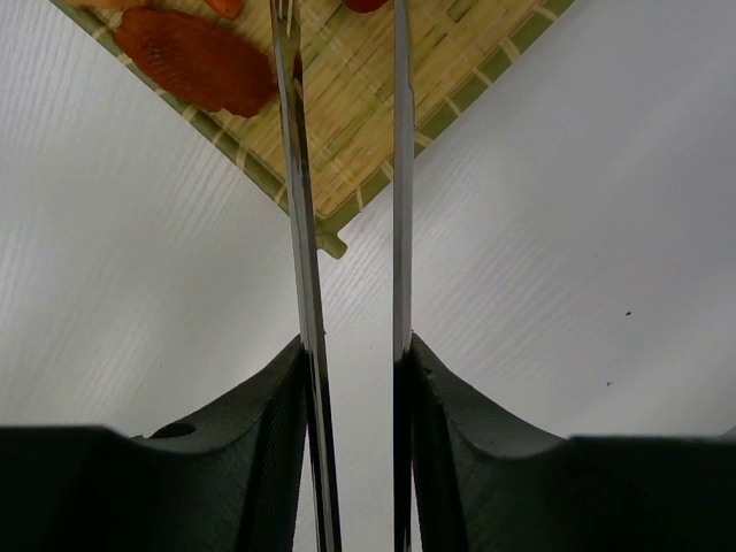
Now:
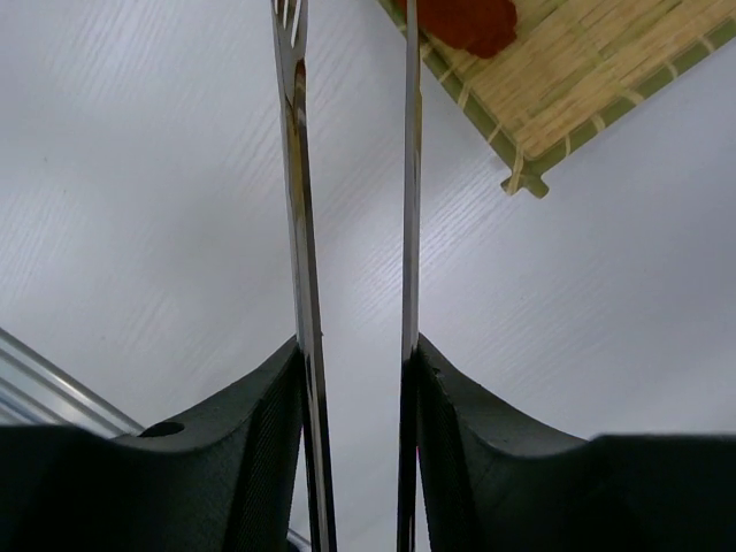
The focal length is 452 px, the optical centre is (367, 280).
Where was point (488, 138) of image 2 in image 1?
[274, 197]
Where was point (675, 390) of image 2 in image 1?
[548, 420]
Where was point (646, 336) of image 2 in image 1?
[505, 372]
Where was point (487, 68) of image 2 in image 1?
[260, 124]
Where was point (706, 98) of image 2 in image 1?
[503, 130]
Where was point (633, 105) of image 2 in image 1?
[422, 147]
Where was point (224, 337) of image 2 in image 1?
[80, 417]
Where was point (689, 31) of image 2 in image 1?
[463, 65]
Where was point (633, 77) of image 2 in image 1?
[416, 118]
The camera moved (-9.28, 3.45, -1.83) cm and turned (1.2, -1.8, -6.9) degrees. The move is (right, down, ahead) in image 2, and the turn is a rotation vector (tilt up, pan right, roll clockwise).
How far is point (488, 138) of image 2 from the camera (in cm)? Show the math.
Same point in image 1: (274, 197)
Lens distortion: small
With the camera's turn undone = (274, 197) rotated by (-1.2, 1.8, 6.9) degrees = (299, 198)
Shift in x = 299 - 488 = -189 px
Pixels from centre = 299 - 367 = -68 px
Depth = (focal length * move right - pixels from centre * move ahead) / shift = (452 * (-9.28) - (-68) * (-1.83)) / (-189) = (-4194.56 - 124.44) / (-189) = -4319 / (-189) = 22.9 cm
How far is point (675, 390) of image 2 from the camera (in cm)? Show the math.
Same point in image 1: (548, 420)
Lens distortion: small
With the camera's turn undone = (548, 420) rotated by (-1.2, 1.8, 6.9) degrees = (547, 454)
Shift in x = 547 - 675 = -128 px
Pixels from centre = 547 - 367 = 180 px
Depth = (focal length * move right - pixels from centre * move ahead) / shift = (452 * (-9.28) - 180 * (-1.83)) / (-128) = (-4194.56 - (-329.4)) / (-128) = -3865.16 / (-128) = 30.2 cm
